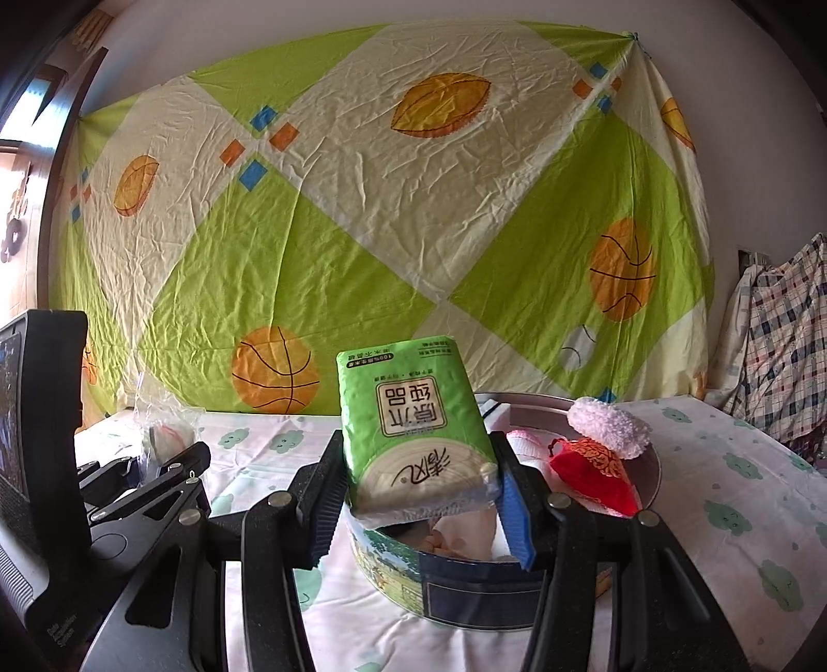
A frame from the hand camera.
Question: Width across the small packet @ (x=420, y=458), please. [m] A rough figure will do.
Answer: 0.05 meters.

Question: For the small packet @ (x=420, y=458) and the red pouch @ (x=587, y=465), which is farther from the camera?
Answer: The red pouch.

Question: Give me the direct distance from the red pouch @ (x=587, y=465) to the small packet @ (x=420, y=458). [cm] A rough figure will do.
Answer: 17 centimeters.

